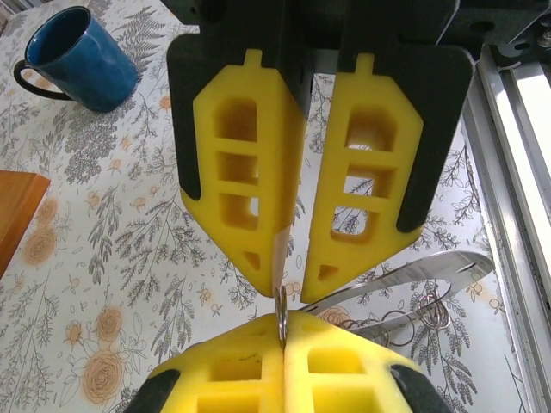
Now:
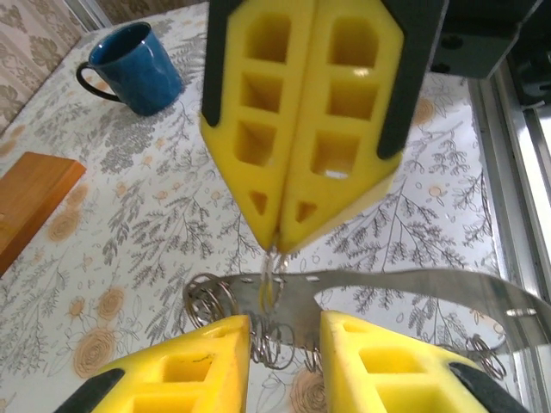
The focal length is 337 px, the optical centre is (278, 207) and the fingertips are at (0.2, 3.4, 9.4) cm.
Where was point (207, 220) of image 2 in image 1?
[192, 225]
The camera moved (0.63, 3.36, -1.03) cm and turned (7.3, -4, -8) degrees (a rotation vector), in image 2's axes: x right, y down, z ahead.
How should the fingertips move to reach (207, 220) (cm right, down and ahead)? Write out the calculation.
Same point in image 1: (192, 225)
Lens distortion: small
With the camera's turn undone = (192, 225) rotated by (-7.3, 4, 8) degrees = (211, 257)
Parallax in y = 257 - 220 = 37 px
Pixels from centre = 257 - 207 = 50 px
Depth = (focal length × move down - pixels from centre × move ahead) / parallax = (337 × 3.36 - 50 × (-1.03)) / 37 = (1132.32 - (-51.5)) / 37 = 1183.82 / 37 = 32.0 cm
Right of the camera = (x - centre x) × depth / focal length = (207 - 278) × 32.0 / 337 = -6.7 cm
Down from the camera = (y - centre y) × depth / focal length = (220 - 207) × 32.0 / 337 = 1.2 cm
From the fingertips = (right, down, depth) - fingertips = (-6.7, 1.2, 32.0) - (0.2, 3.4, 9.4) = (-6.9, -2.2, 22.6) cm
Between the fingers? no
